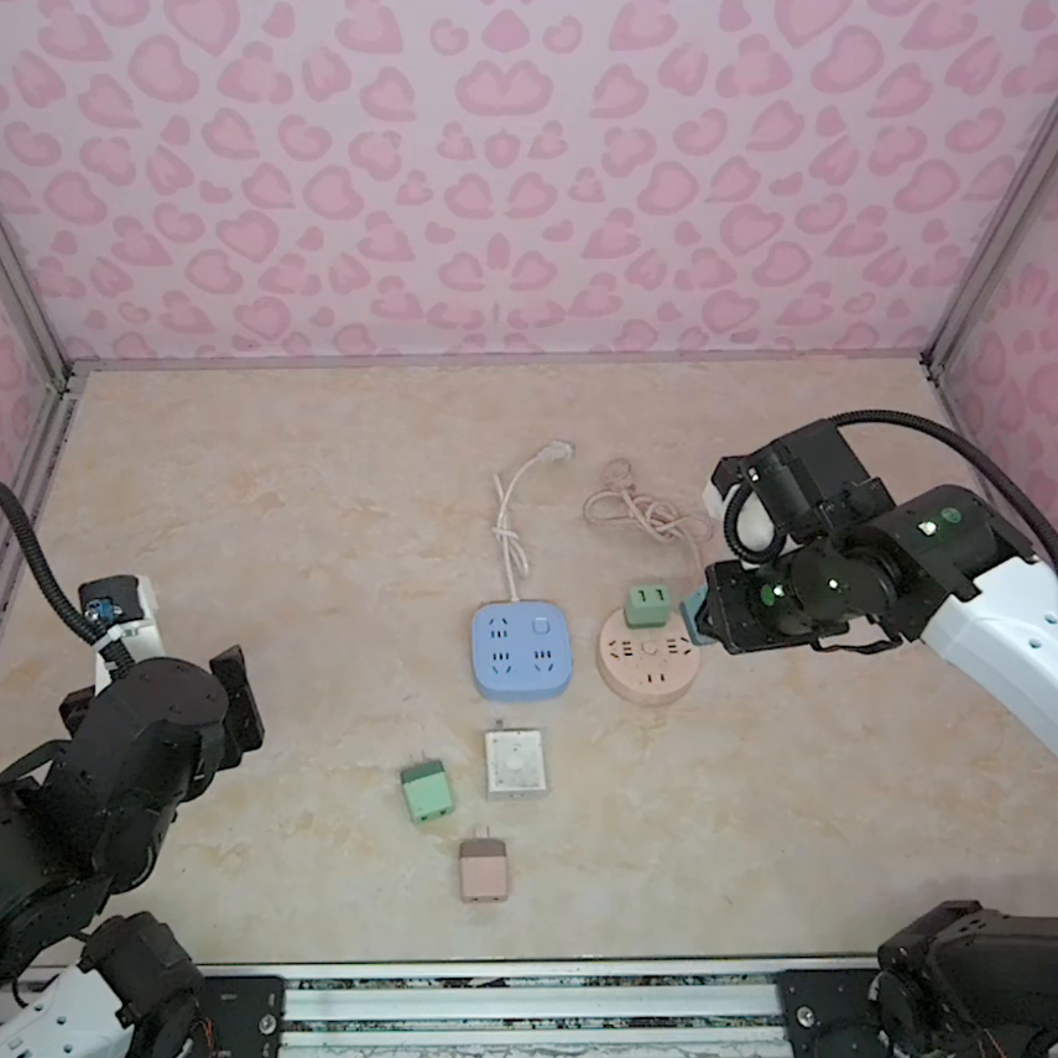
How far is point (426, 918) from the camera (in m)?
0.81
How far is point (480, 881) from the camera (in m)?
0.81
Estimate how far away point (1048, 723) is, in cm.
46.6
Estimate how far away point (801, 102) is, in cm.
99.4
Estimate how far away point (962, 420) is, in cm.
121.9
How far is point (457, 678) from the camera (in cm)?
94.6
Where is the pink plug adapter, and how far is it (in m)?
(481, 865), 0.818 m
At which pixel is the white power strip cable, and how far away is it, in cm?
(559, 452), 111.2 cm
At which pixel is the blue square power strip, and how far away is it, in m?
(522, 650), 0.933 m
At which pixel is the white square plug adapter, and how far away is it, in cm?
(515, 756), 86.7 cm
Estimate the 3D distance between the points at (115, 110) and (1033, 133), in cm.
99.9
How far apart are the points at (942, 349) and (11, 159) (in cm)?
118.0
